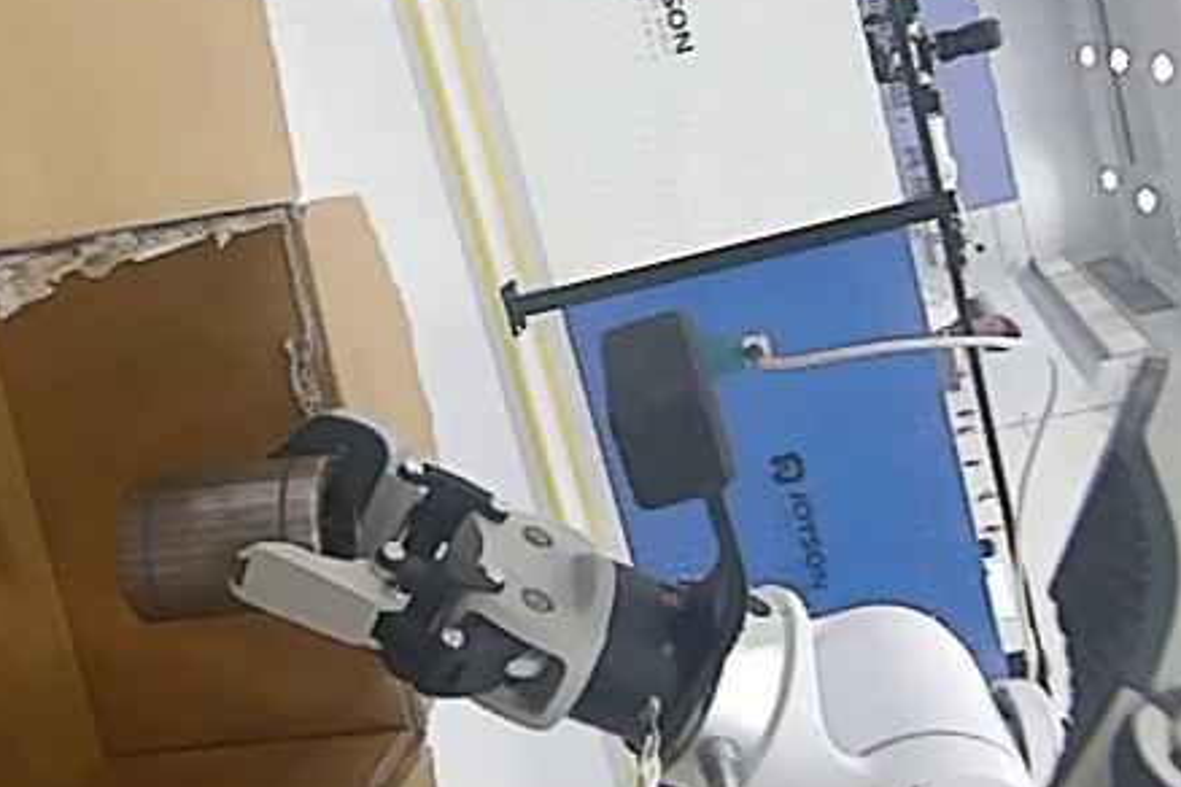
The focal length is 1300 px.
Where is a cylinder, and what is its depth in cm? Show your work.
Position in the image: (190, 526)
Edge pixels: (119, 558), (322, 525)
Apparent size = √((322 - 119)² + (558 - 525)²) = 206 px
Real size ≈ 6.9 cm
Depth = focal length × real size / apparent size = 1300 × 6.9 / 206 = 43.5 cm
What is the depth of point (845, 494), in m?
3.311
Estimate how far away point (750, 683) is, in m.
0.424
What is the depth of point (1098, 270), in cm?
740.5
